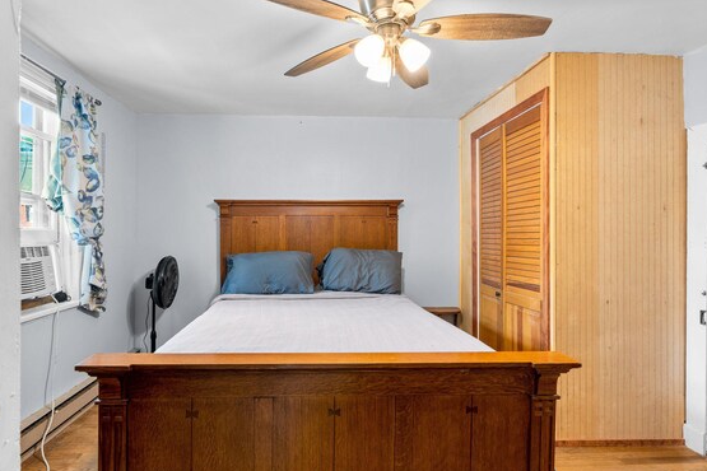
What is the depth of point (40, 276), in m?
2.438
